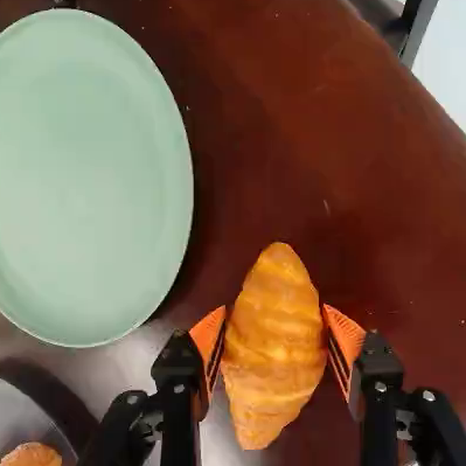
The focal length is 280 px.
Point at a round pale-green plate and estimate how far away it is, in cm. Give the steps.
Position in the image: (71, 176)
Edges: (69, 9), (69, 347)
Apparent span = 347 - 9 = 338 px
Real span ~ 25.3 cm
Distance from the camera = focal length * real span / apparent span = 280 * 25.3 / 338 = 21.0 cm
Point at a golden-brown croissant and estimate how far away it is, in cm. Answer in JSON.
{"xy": [273, 354], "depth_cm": 15.7}
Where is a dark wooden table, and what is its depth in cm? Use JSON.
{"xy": [414, 221], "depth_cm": 17.0}
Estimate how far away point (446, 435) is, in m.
0.103
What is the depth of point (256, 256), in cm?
19.9
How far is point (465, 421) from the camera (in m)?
0.180
